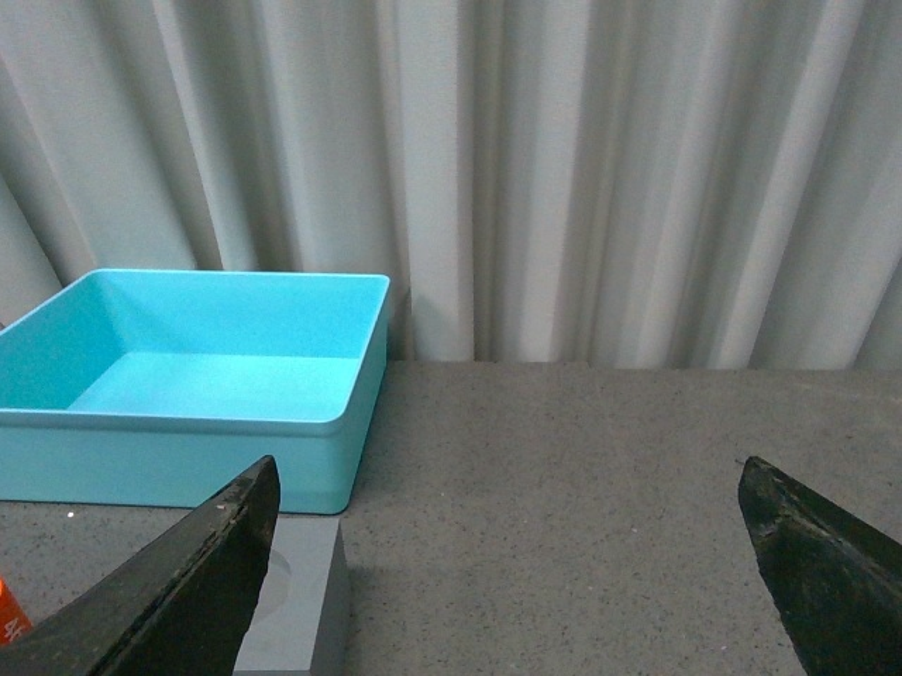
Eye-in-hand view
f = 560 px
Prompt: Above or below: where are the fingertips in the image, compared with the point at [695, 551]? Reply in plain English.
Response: The fingertips appear above the point at [695, 551] in the image.

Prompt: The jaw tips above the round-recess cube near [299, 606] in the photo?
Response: Yes.

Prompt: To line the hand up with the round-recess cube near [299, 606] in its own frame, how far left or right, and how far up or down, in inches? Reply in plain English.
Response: It's 3.4 inches left and 7.4 inches down in the gripper's frame.

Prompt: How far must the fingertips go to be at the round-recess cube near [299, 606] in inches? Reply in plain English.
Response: My estimate: 9.1 inches.

